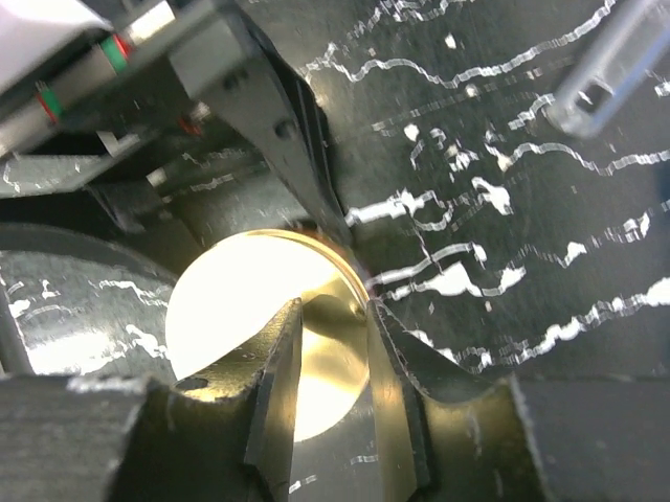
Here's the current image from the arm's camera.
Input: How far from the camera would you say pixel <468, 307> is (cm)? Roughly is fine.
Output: 22 cm
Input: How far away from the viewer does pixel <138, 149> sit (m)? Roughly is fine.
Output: 0.17 m
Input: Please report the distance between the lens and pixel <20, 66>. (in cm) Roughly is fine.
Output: 10 cm
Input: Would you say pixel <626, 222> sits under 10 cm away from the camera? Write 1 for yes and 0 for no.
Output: 0
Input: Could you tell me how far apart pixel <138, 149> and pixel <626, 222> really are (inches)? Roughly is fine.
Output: 9 in
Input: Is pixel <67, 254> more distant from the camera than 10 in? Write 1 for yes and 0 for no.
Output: 0
